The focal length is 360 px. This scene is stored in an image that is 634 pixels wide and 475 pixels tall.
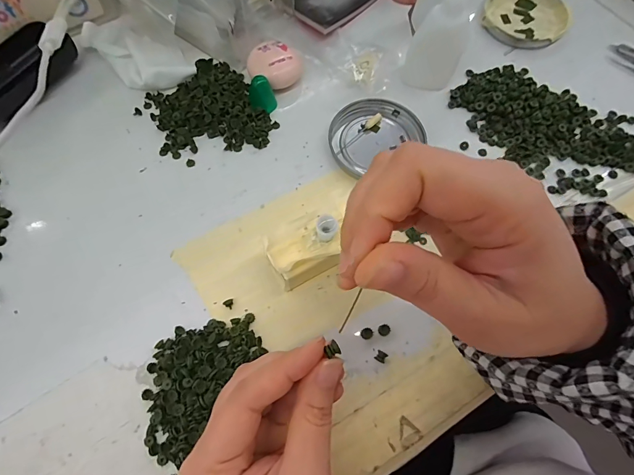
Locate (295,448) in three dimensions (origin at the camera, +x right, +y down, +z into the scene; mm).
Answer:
(-10, 95, 160)

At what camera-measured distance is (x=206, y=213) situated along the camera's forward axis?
0.28 meters

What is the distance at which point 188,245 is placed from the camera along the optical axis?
266 millimetres

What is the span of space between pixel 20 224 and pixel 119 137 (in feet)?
0.34

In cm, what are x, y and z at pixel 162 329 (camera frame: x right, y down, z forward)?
(-10.8, 6.4, 24.4)

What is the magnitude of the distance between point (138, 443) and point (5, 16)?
370 millimetres

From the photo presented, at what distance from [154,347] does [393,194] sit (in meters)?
0.20

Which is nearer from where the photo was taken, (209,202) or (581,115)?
(209,202)

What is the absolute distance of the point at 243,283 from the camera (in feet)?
0.85

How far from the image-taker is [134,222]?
27.3 centimetres

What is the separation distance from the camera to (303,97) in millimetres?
319

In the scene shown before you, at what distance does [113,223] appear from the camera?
0.894ft

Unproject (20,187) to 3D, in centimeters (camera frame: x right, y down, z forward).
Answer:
(-24.3, -4.1, 28.0)

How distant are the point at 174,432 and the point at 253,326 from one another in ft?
0.26

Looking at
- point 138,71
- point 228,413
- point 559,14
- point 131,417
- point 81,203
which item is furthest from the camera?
point 559,14

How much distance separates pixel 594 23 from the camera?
1.205 feet

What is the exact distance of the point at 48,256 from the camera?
0.26 m

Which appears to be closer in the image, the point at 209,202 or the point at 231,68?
the point at 209,202

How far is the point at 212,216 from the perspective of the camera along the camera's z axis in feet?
0.91

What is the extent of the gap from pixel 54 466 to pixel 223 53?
338 mm

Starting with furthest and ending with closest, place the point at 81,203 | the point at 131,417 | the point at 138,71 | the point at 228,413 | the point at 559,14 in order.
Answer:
the point at 559,14
the point at 138,71
the point at 81,203
the point at 131,417
the point at 228,413

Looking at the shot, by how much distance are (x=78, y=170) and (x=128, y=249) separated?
0.289 ft
